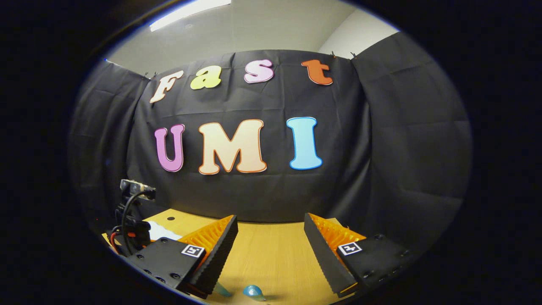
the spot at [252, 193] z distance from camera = 68.4 cm
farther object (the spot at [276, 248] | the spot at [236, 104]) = the spot at [236, 104]
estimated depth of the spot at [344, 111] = 69.4 cm
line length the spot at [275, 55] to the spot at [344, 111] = 66.7 cm
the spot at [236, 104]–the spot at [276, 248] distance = 86.9 cm
